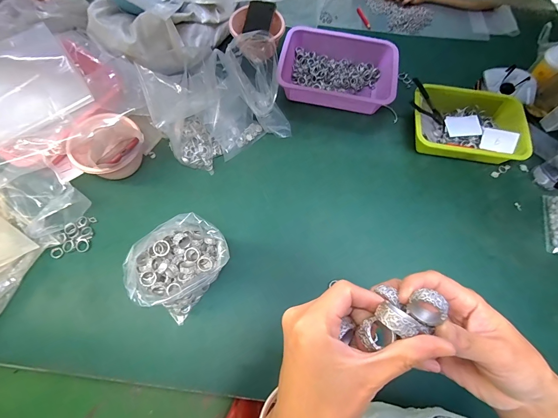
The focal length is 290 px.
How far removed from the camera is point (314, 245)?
0.660 meters

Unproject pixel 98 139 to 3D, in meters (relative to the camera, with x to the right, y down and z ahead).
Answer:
(-0.381, -0.146, 0.619)

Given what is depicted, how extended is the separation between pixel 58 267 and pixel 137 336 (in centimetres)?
22.6

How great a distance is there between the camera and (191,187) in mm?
693

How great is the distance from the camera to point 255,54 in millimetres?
648

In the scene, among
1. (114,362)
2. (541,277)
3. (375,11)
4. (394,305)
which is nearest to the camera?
(394,305)

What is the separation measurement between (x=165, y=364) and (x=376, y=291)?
49.4 cm

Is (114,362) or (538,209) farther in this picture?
(538,209)

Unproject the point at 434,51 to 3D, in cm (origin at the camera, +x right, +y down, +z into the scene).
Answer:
(50.0, -50.5, 94.1)

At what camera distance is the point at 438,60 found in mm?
957

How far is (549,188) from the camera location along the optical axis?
733mm

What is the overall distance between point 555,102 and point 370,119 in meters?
0.573

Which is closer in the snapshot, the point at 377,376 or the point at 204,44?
the point at 377,376

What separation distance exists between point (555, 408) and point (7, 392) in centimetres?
163.1

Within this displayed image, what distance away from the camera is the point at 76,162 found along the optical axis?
0.622 metres

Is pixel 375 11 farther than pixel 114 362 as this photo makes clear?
Yes

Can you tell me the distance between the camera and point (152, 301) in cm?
44.0

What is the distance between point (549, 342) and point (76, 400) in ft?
4.649

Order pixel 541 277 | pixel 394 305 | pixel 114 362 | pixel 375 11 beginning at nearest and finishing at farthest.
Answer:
pixel 394 305 < pixel 114 362 < pixel 541 277 < pixel 375 11

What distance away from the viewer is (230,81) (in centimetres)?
72.2

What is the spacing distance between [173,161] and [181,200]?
0.109 meters

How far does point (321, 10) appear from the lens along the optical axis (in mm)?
954

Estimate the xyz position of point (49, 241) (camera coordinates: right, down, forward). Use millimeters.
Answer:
(-481, 68, 613)
